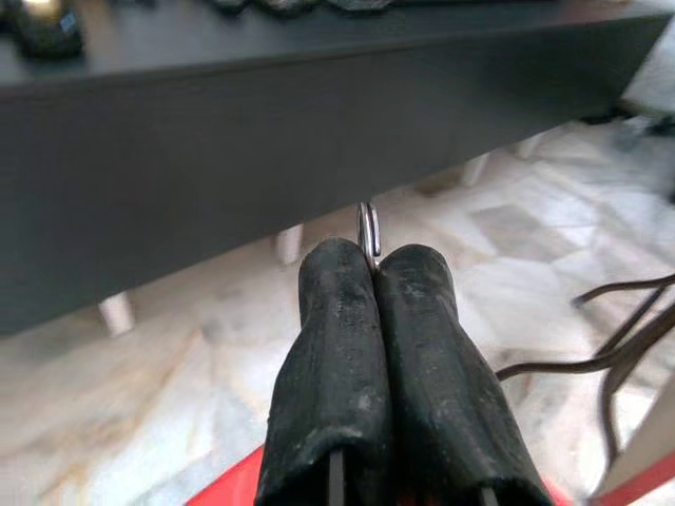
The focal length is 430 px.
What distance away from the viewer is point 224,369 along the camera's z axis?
83.2 centimetres

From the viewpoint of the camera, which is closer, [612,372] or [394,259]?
[394,259]

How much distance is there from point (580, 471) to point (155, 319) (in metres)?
0.884

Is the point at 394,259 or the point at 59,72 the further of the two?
the point at 59,72

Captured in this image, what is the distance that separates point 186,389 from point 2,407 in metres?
0.299

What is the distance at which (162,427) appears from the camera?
743 mm

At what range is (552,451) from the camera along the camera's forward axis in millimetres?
818

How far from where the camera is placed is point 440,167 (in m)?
1.046

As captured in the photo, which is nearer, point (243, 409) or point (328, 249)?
point (328, 249)

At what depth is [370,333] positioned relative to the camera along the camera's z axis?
6.5cm

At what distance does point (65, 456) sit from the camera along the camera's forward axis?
2.262ft

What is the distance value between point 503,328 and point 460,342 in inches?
41.07

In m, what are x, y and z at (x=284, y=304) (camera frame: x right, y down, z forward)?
(-0.126, 0.124, 0.966)

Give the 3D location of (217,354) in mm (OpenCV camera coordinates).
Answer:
(-245, 211, 853)

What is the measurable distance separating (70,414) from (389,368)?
0.870 m

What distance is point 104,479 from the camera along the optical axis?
676 mm

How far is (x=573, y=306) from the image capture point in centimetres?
111.9
